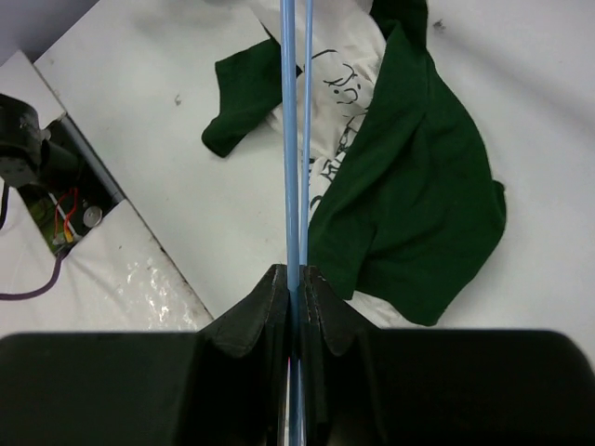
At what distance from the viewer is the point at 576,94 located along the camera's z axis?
0.384m

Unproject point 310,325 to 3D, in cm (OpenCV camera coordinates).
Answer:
(0.4, 2.5, 8.7)

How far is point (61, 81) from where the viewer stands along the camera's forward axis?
591mm

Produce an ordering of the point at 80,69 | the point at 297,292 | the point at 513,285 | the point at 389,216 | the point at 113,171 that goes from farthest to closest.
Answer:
the point at 80,69 → the point at 113,171 → the point at 513,285 → the point at 389,216 → the point at 297,292

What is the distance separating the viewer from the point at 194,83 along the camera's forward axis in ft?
1.705

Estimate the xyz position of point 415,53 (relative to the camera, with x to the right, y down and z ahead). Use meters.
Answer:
(0.118, -0.164, 0.354)

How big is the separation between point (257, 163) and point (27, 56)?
50.4 centimetres

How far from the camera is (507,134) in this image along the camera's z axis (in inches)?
15.42

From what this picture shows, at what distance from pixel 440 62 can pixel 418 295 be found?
28.2 centimetres

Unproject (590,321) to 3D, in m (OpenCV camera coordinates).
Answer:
(0.270, 0.091, 0.329)

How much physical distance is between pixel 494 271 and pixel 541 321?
5.9 centimetres

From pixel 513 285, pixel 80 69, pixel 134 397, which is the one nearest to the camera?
pixel 134 397

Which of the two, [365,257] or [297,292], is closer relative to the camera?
[297,292]

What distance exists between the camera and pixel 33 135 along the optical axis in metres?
0.434

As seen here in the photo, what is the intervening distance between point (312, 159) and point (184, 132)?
0.204m

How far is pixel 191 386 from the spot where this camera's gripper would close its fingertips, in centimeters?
11.3

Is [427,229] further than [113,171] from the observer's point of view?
No

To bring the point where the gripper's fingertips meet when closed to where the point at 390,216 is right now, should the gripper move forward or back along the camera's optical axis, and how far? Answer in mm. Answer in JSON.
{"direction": "forward", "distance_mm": 181}

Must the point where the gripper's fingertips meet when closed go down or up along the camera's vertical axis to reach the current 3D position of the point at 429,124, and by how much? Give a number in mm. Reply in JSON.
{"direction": "up", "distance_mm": 109}

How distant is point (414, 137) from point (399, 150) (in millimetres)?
21

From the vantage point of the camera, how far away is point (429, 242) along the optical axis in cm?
33.4

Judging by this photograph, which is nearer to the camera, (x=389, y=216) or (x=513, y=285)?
(x=389, y=216)

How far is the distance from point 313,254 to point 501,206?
179mm

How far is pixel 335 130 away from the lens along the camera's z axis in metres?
0.385

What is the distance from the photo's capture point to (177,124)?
1.667ft

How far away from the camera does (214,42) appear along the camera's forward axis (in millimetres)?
530

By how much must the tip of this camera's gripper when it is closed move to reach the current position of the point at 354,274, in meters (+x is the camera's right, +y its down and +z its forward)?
(0.053, 0.026, 0.172)
